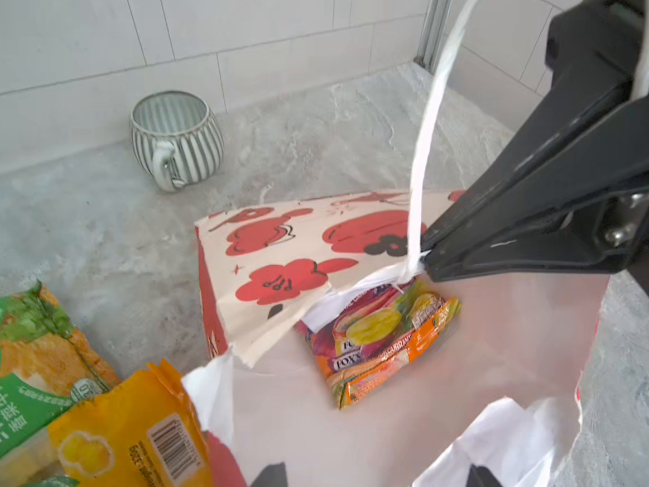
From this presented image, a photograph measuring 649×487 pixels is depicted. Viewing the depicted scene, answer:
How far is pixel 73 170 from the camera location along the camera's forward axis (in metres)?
0.518

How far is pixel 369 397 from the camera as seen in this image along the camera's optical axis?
323 mm

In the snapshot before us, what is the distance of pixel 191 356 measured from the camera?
369 millimetres

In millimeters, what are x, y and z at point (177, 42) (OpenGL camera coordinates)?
(-193, 253, -560)

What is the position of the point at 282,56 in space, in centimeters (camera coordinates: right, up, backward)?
(-6.4, 28.9, -66.1)

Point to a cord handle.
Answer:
(420, 156)

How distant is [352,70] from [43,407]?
2.251ft

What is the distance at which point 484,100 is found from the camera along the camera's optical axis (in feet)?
2.482

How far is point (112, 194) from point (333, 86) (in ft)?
1.323

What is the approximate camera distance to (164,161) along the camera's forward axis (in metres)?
0.458

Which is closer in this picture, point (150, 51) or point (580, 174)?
point (580, 174)

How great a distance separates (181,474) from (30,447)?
0.316ft

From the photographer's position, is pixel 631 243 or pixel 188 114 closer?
pixel 631 243

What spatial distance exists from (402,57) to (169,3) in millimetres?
479

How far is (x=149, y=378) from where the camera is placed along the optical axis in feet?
1.010

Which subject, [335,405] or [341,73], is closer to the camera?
[335,405]

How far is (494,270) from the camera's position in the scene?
0.511 feet

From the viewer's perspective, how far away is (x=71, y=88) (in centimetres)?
52.1
